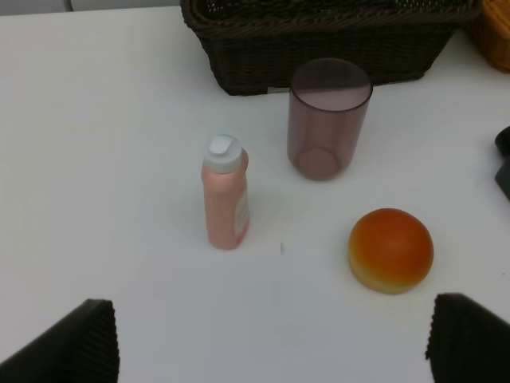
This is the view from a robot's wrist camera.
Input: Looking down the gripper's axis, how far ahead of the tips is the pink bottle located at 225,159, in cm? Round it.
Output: About 21 centimeters, forward only.
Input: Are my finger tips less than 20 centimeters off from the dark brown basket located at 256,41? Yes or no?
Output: No.
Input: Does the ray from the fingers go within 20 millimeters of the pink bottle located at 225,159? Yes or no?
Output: No.
